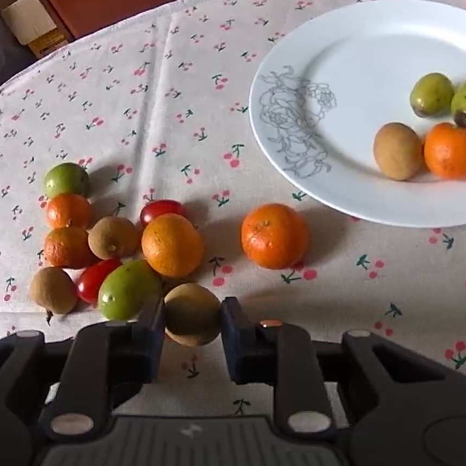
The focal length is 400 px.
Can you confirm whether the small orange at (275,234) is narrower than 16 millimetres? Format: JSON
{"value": false}
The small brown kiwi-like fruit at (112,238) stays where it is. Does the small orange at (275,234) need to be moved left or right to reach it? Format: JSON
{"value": "left"}
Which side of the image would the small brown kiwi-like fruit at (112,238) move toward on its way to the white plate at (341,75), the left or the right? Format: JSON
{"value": "right"}
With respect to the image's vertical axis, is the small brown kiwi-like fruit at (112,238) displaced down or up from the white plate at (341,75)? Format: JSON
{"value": "down"}
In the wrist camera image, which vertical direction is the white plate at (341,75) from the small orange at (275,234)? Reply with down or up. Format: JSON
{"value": "up"}
